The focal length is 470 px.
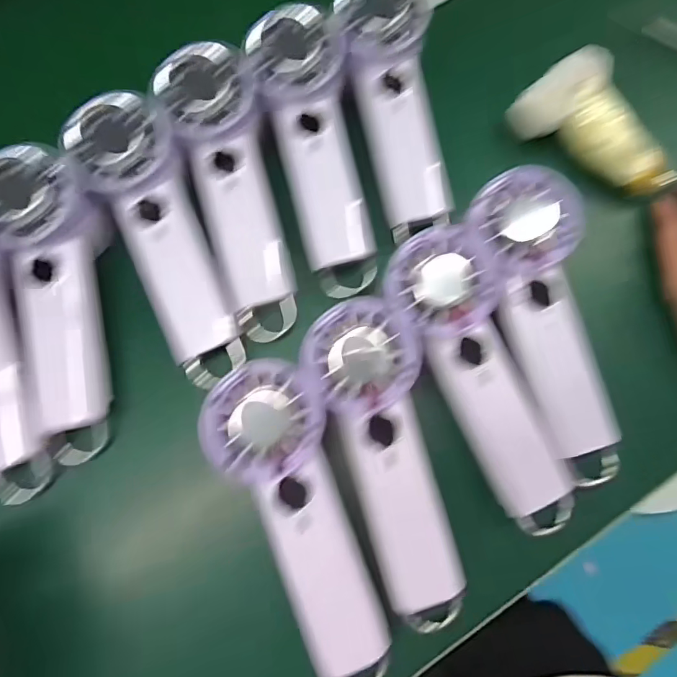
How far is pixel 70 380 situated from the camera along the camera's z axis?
30.2 cm

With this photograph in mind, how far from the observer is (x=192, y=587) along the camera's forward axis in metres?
0.37

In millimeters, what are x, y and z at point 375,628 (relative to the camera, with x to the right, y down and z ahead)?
(21, 161, 267)

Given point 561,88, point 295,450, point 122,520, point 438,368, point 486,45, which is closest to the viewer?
point 295,450

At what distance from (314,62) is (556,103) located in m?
0.17

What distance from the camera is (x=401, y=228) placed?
328 millimetres

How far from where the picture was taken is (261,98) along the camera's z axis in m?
0.31

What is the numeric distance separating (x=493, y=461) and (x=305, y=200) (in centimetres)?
20.9

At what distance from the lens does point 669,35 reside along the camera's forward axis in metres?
0.37

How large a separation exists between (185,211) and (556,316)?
25.0 centimetres

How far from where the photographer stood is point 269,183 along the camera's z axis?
0.32 m

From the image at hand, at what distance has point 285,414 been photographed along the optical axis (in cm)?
26.0

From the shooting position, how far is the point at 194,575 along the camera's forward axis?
0.38 metres

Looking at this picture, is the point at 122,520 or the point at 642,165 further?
the point at 122,520

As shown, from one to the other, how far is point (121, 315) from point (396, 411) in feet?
0.73

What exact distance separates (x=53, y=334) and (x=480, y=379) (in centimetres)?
26.9

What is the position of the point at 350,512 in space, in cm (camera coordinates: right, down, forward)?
(0.8, 10.3, 28.3)

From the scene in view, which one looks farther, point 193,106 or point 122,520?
point 122,520

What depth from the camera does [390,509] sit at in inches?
10.72

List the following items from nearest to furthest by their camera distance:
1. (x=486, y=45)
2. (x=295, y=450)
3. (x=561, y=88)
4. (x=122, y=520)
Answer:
(x=295, y=450) → (x=561, y=88) → (x=122, y=520) → (x=486, y=45)

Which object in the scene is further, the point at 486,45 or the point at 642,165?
the point at 486,45

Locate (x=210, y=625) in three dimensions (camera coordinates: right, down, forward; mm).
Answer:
(-98, 220, 372)

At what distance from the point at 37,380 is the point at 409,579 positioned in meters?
0.26
